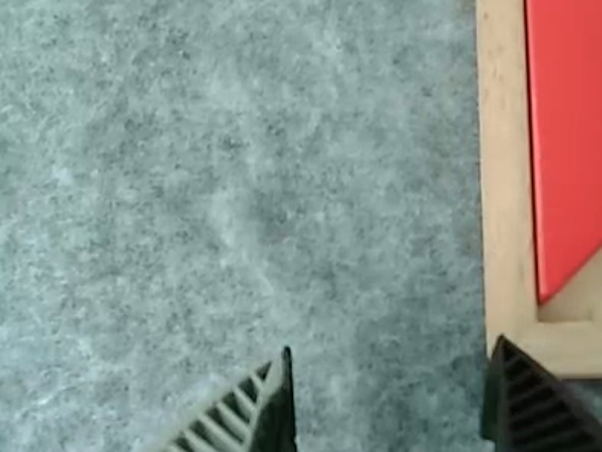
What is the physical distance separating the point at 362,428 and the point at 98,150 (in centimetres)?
9.4

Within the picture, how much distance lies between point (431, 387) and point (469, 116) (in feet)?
0.20

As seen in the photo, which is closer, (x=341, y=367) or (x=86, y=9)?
(x=341, y=367)

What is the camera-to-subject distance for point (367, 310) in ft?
0.49

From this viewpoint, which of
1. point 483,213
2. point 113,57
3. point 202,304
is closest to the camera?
point 483,213

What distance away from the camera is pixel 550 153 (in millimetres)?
134

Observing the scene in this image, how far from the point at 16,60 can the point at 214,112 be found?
58mm

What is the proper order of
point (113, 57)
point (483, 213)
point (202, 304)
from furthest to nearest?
point (113, 57) > point (202, 304) > point (483, 213)

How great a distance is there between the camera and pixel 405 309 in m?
0.15

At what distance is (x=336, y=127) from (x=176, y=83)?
43mm

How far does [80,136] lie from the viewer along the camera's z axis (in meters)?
0.18

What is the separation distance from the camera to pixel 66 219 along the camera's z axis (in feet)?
0.58

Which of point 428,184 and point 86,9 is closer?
point 428,184

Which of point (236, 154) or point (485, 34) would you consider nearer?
point (485, 34)

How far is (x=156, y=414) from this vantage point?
157 mm

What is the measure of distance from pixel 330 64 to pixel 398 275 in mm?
53

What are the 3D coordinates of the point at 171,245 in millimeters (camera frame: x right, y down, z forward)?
(-30, 5, 166)

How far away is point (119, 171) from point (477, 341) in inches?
3.75

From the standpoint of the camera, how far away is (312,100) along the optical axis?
0.17 m

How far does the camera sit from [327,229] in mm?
156

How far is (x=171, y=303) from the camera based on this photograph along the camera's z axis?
0.16 meters

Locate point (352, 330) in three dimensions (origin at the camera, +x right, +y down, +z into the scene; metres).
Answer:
(0.011, 0.023, 0.148)

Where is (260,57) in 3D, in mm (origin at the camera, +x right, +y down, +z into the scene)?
(-9, -40, 172)
